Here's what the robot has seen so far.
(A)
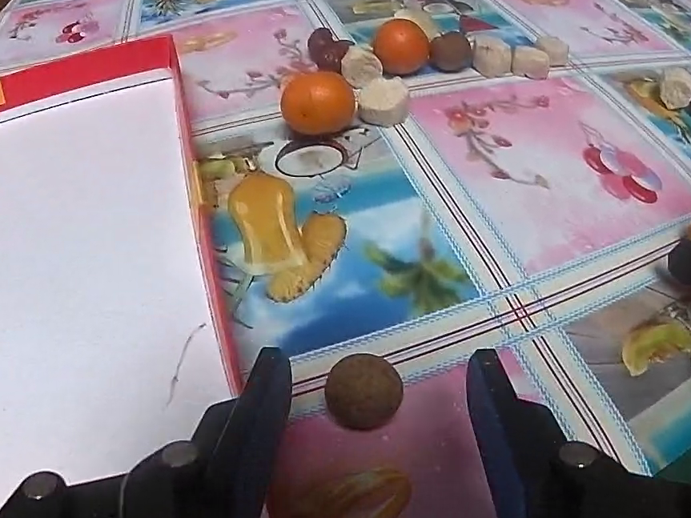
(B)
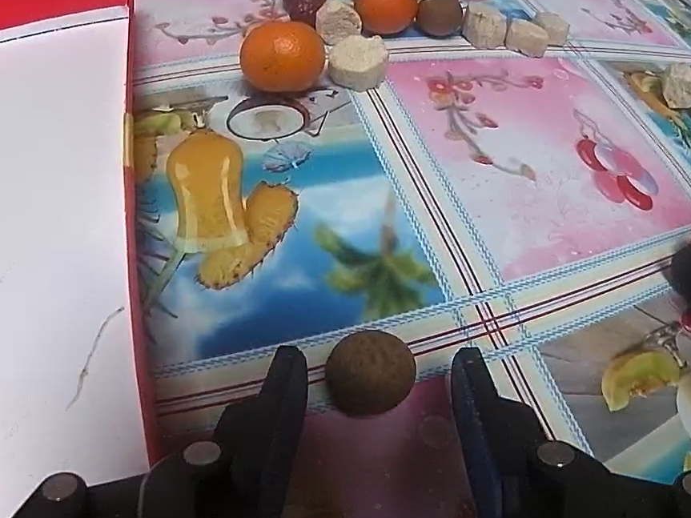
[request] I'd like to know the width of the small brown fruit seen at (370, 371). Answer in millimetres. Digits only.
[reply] 25
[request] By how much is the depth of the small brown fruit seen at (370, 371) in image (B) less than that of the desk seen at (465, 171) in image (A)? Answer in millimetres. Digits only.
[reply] 104
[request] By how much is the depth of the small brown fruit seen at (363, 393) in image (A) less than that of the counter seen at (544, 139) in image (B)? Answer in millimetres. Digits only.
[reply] 78
